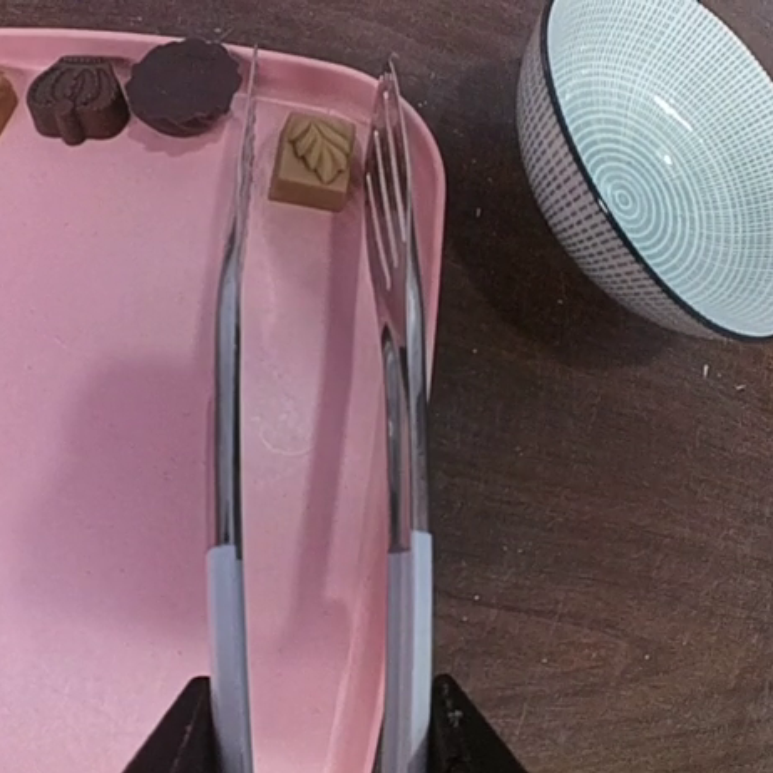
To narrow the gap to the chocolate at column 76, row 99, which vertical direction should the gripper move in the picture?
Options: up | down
up

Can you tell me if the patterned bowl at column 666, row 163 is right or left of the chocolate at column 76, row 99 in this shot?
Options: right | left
right

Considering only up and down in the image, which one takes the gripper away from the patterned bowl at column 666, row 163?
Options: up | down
down

